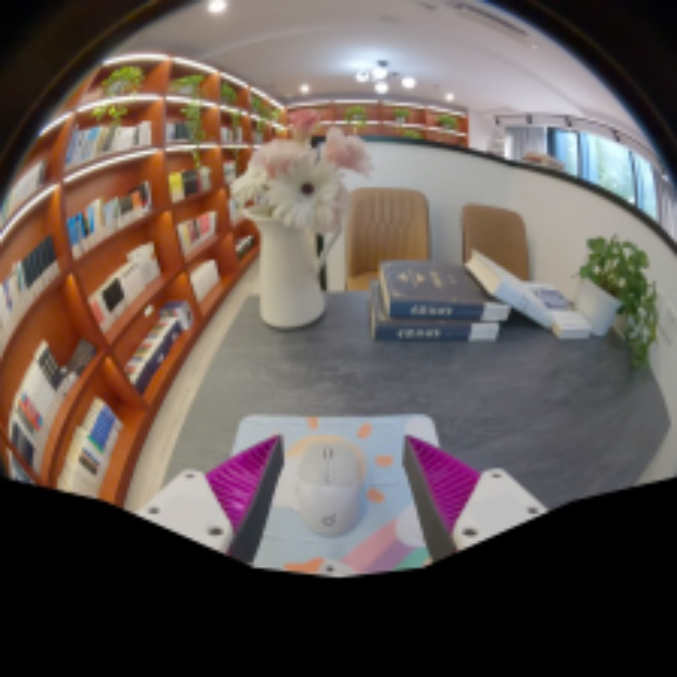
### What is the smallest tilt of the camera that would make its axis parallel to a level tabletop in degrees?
39 degrees

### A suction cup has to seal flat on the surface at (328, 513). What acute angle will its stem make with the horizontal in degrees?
48 degrees

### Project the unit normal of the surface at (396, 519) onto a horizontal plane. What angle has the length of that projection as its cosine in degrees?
90 degrees

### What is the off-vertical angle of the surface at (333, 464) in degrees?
69 degrees

